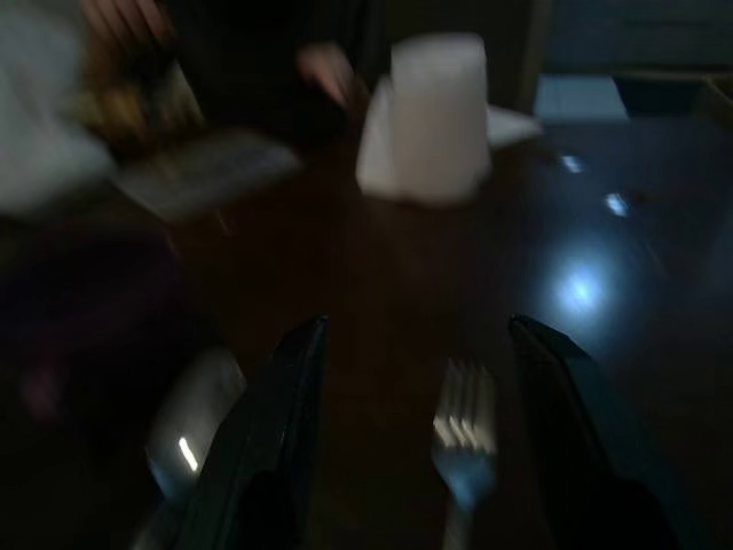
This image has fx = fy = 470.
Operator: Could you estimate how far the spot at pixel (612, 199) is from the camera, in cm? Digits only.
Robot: 37.4
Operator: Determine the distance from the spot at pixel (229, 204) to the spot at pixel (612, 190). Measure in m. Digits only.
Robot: 0.321
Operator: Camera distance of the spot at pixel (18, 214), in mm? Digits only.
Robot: 401
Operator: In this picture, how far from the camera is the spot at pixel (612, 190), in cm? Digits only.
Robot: 38.5
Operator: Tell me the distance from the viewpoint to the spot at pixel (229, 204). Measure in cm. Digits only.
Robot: 39.6
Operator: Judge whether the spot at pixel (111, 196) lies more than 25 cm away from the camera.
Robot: yes
